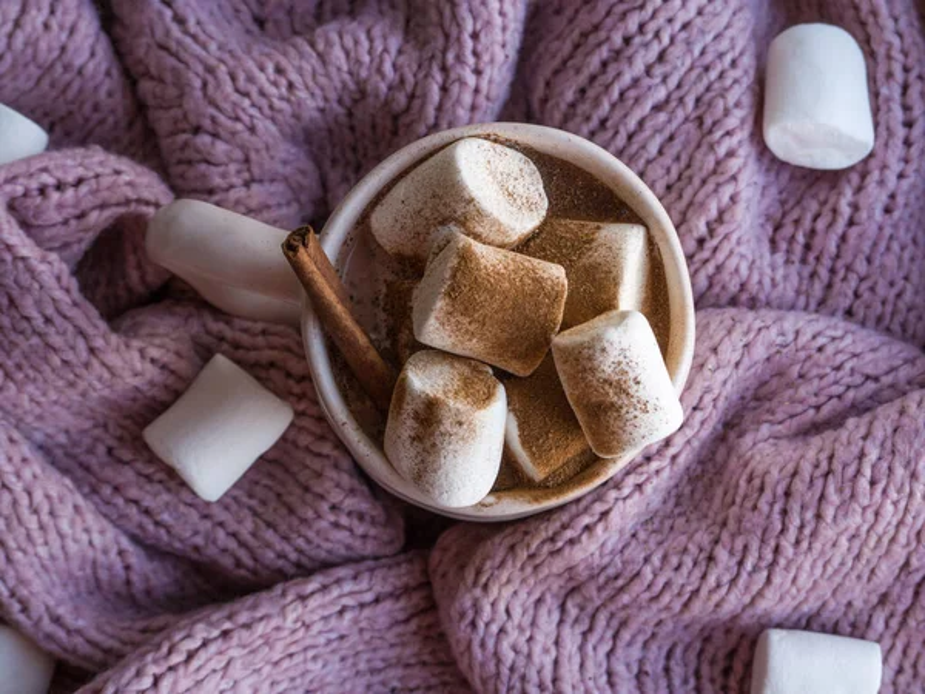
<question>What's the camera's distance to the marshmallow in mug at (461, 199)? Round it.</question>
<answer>34 centimetres</answer>
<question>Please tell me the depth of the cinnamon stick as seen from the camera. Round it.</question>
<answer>34 centimetres</answer>
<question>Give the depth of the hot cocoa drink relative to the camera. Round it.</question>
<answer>34 centimetres</answer>
